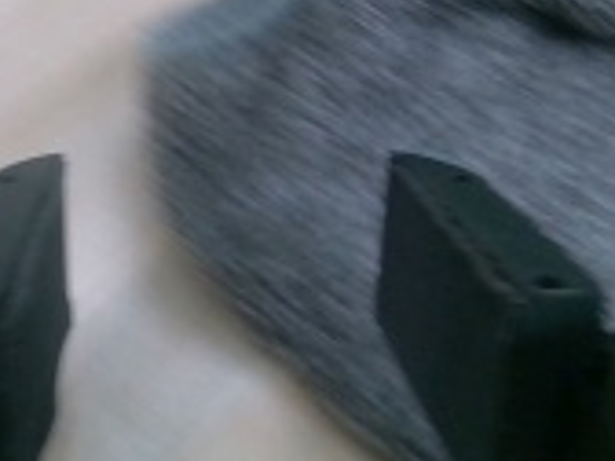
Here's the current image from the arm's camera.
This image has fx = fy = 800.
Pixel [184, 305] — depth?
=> It's roughly 5.2 inches from the lens.
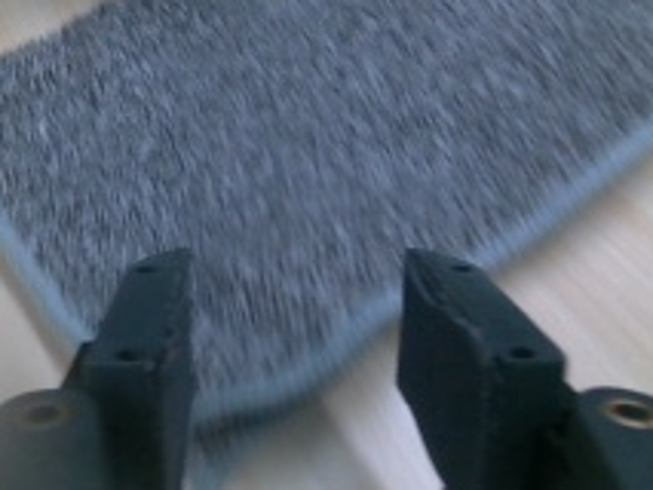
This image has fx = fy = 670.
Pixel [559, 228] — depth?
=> It's roughly 6.8 inches from the lens.
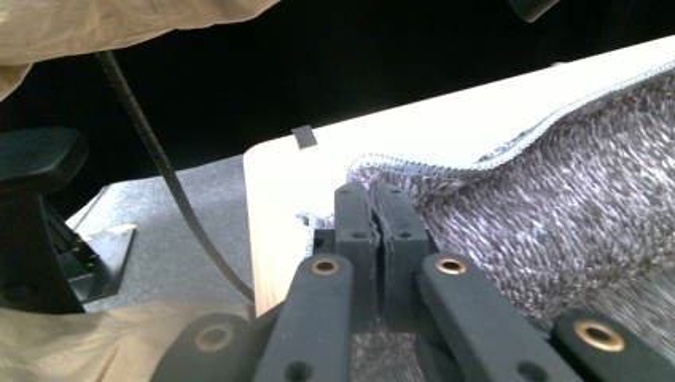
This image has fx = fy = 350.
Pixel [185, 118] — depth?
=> It's roughly 47.9 inches from the lens.
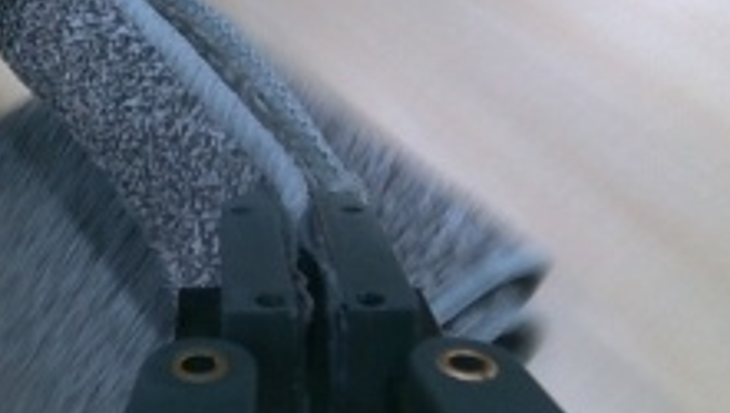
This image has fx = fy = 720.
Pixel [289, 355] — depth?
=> It's roughly 2.9 inches from the lens.
